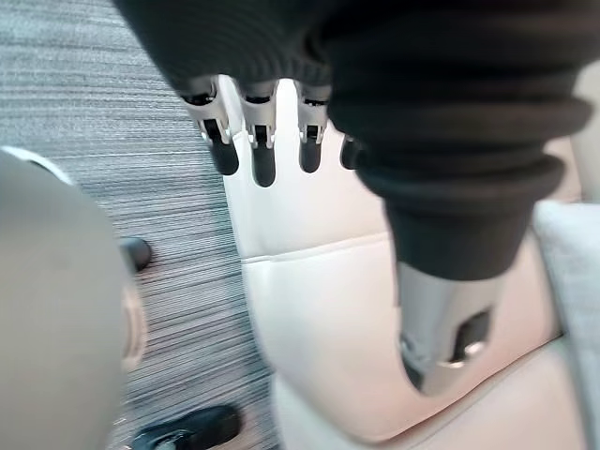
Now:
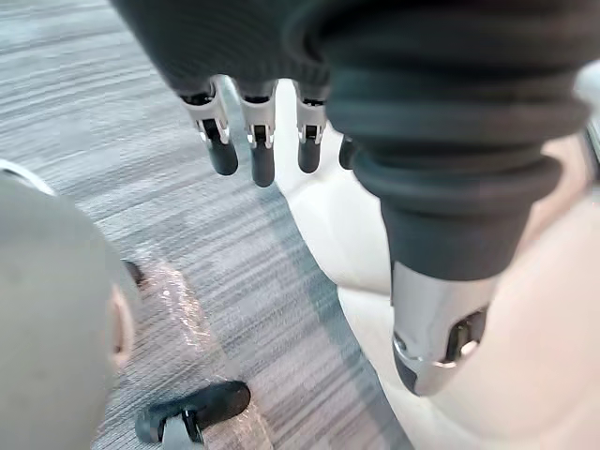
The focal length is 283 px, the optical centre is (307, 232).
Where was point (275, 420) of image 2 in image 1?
out of view
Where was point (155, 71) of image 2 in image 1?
[147, 97]
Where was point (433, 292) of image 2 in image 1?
on the gripper
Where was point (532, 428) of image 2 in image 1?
out of view
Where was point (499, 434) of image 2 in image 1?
out of view
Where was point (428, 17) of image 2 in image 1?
on the gripper
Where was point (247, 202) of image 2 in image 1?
[202, 244]
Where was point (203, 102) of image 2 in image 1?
on the gripper
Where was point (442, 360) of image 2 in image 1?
on the gripper
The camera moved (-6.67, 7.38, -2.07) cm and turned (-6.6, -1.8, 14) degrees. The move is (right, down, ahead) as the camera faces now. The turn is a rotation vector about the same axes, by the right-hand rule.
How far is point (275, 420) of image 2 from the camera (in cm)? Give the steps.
Same point in image 1: out of view, so can't triangulate
Depth by eye: about 57.9 cm
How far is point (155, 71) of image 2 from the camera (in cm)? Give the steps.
Same point in image 1: (147, 97)
Lens distortion: small
Corrected for the turn = (147, 97) rotated by (6.6, 1.8, -14) degrees = (117, 103)
Disparity in x = 117 - 155 = -38 px
Pixels from centre = 117 - 307 = -190 px
Depth = (focal length * move right - pixels from centre * move ahead) / disparity = (283 * (-6.67) - (-190) * (-2.07)) / (-38) = (-1887.61 - 393.3) / (-38) = -2280.91 / (-38) = 60.0 cm
